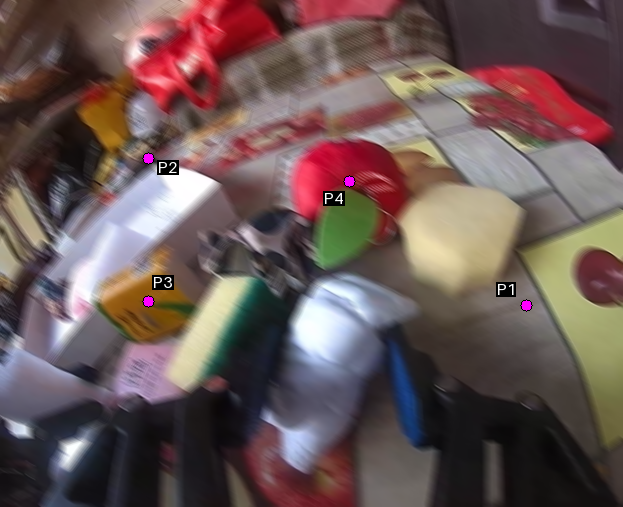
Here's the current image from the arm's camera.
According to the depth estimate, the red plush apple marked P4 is 147 mm from the camera.
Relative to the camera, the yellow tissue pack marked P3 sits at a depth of 168 mm.
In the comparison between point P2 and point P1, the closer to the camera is point P1.
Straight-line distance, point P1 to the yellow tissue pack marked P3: 216 mm.
